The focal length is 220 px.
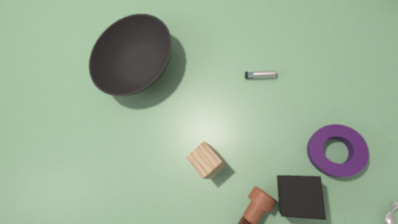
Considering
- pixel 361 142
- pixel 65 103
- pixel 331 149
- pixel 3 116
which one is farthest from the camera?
pixel 3 116

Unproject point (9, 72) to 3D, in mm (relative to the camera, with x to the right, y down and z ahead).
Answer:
(-418, -87, 492)

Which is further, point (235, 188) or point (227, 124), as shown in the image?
point (227, 124)

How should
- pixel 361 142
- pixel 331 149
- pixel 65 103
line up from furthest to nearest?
1. pixel 65 103
2. pixel 331 149
3. pixel 361 142

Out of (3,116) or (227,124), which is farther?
(3,116)

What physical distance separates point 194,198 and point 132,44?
11.27 inches

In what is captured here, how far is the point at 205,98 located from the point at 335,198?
0.212 meters

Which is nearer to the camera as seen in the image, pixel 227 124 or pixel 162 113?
pixel 227 124

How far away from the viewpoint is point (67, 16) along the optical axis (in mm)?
495

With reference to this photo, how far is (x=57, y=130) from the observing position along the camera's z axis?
407 mm

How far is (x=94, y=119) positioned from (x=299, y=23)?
0.372 metres

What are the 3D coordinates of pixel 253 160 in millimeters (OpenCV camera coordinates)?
(74, 65, 301)

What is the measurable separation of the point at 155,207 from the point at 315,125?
0.806ft

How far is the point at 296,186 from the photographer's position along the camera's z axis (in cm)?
24.1

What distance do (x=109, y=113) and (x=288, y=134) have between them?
0.290m

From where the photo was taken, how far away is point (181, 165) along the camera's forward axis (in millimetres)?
326

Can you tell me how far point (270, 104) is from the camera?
1.041 ft

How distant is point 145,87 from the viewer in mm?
330

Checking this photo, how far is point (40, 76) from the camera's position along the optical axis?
0.462 meters

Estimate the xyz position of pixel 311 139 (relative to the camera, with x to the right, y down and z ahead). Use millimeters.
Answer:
(137, 33, 273)

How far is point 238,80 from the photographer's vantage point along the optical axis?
1.120ft

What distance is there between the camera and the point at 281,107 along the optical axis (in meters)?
0.312

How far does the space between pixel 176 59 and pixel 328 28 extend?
23.7 centimetres
